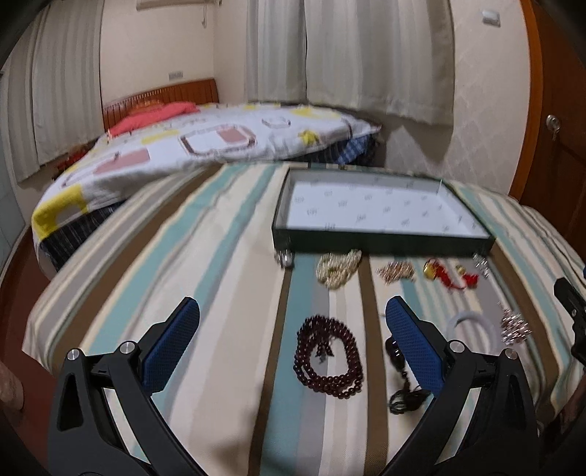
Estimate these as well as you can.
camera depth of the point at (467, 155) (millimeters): 711
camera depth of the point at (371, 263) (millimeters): 256
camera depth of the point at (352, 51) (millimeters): 775
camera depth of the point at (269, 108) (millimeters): 1205
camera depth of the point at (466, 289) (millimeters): 211
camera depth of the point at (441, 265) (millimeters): 233
